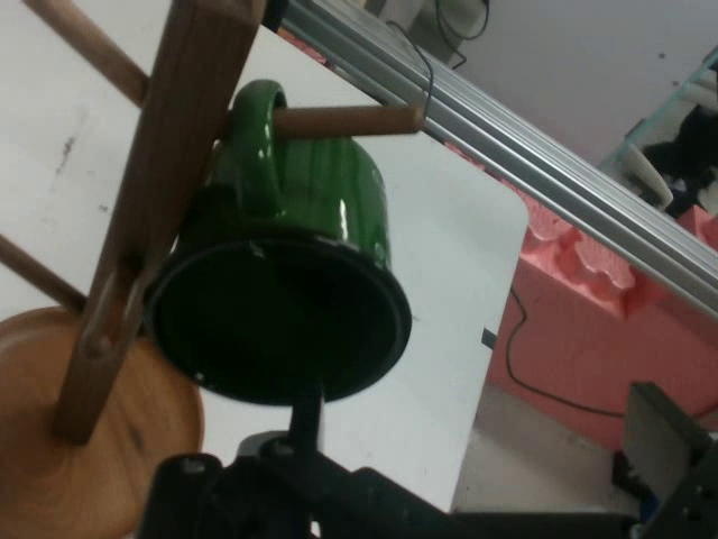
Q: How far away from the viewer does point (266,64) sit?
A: 68.3 cm.
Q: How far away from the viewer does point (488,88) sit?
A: 107.3 cm.
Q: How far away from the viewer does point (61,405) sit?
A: 36.7 cm.
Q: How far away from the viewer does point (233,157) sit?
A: 20.6 cm.
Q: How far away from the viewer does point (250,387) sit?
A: 26.1 cm.
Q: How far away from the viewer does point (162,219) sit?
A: 23.7 cm.
